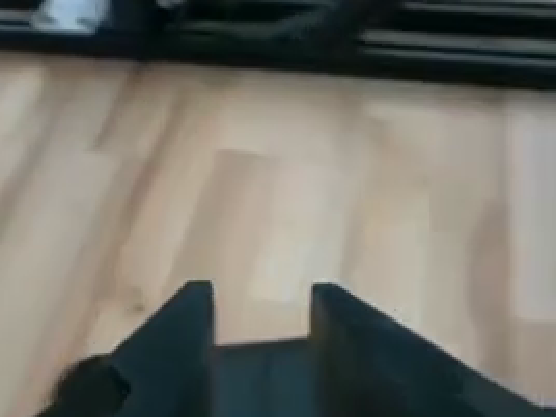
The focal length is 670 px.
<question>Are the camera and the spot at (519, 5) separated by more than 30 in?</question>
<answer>No</answer>
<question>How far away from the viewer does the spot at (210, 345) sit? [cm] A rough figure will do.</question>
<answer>It's roughly 9 cm from the lens.</answer>
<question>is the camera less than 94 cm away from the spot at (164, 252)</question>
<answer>Yes</answer>
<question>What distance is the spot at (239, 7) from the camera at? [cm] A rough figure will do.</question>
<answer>It's 50 cm away.</answer>
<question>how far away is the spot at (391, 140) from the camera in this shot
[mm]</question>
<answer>Estimated at 430 mm.</answer>
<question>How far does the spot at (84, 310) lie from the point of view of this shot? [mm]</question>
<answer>I'd estimate 360 mm.</answer>
